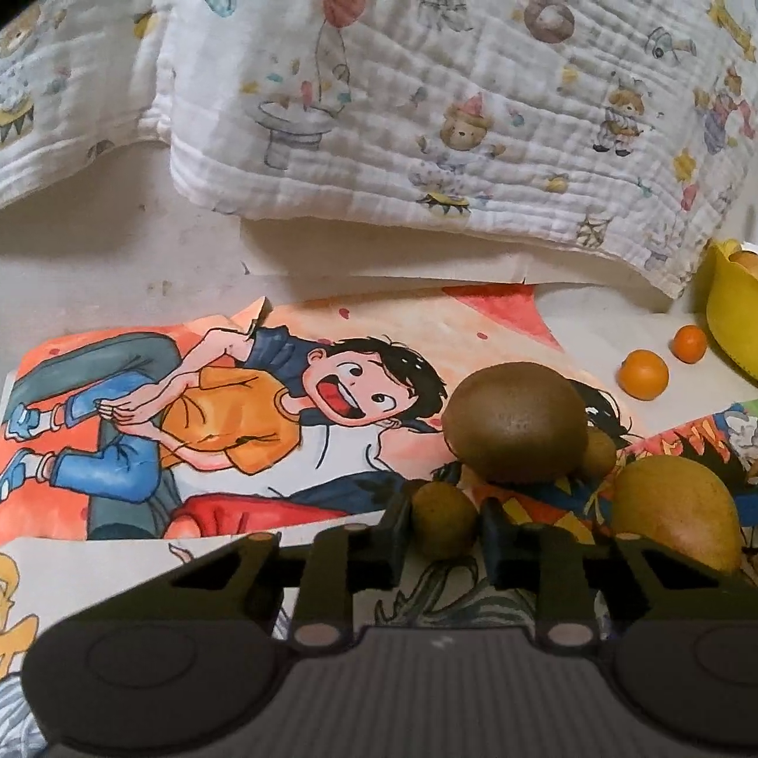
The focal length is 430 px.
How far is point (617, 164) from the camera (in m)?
0.259
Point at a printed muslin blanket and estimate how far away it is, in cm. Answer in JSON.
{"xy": [440, 117], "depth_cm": 19.3}
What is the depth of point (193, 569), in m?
0.077
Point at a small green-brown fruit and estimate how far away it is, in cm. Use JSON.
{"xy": [444, 520], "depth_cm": 13.9}
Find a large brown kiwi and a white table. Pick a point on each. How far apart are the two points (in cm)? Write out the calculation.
Large brown kiwi: pixel (514, 421), depth ≈ 18.4 cm
White table: pixel (90, 280), depth ≈ 18.7 cm
Difference across the image ≈ 25.6 cm
Depth difference = 18.7 - 18.4 = 0.3 cm
Distance = √(difference across the image² + depth difference²) = √(25.6² + 0.3²) = 25.6 cm
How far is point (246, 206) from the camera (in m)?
0.151
